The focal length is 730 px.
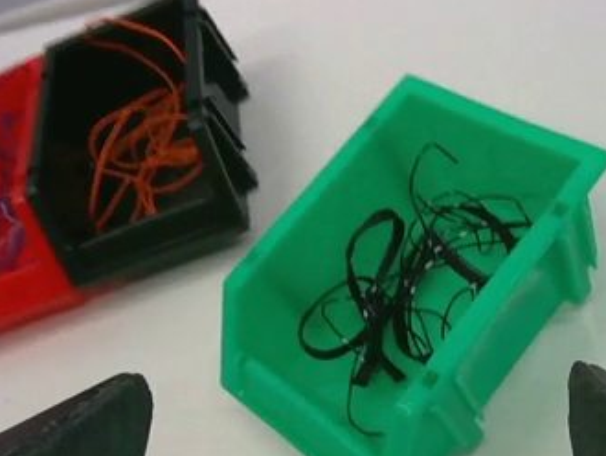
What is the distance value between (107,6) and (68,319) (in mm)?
368

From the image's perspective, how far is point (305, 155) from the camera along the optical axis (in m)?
0.486

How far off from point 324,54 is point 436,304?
237 millimetres

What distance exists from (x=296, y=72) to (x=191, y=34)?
90mm

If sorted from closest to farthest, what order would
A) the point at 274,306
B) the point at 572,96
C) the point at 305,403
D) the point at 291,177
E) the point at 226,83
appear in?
1. the point at 305,403
2. the point at 274,306
3. the point at 572,96
4. the point at 291,177
5. the point at 226,83

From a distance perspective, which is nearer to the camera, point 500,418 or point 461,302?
point 500,418

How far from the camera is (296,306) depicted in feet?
1.217

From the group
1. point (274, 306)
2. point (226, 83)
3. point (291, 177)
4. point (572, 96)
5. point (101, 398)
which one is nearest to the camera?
point (101, 398)

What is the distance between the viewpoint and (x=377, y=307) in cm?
37.2

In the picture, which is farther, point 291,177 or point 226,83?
point 226,83

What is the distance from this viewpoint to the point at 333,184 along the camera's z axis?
1.167 ft

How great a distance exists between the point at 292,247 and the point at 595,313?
15.1 centimetres

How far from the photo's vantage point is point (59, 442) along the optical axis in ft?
0.360

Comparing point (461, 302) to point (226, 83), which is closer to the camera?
point (461, 302)

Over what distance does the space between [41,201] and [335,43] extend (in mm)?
233

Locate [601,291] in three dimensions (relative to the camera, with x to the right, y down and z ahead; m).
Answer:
(0.147, 0.031, 0.344)

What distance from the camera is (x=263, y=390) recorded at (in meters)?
0.346

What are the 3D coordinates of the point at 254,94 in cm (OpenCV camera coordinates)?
(-3.4, -9.6, 54.5)

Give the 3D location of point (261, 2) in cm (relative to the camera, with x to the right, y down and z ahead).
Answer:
(-3.2, -18.0, 60.9)

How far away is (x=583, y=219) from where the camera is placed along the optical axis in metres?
0.305

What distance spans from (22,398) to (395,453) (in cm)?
28.5

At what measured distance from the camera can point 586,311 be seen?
0.341 m

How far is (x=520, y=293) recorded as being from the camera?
30.4cm
